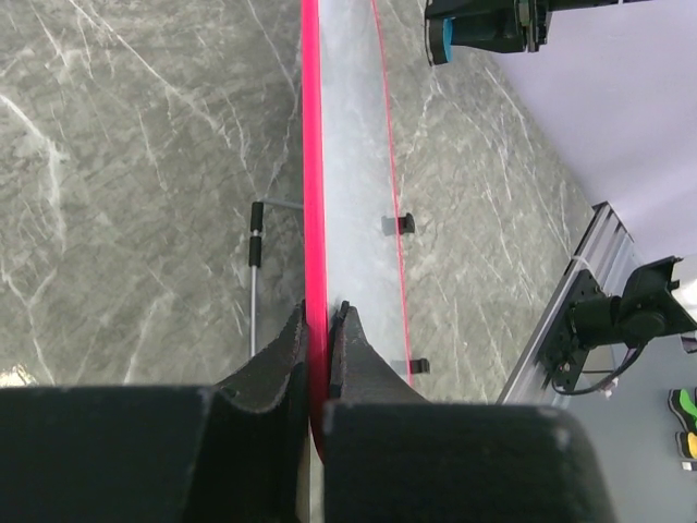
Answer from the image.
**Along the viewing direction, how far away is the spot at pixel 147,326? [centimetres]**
31.1 centimetres.

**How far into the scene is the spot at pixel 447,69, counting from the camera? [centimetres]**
60.8 centimetres.

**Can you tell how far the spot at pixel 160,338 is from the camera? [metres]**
0.313 metres.

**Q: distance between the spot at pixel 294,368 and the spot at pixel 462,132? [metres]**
0.561 metres.

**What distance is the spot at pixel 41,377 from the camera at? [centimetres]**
27.0 centimetres.

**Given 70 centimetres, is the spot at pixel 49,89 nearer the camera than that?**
Yep.

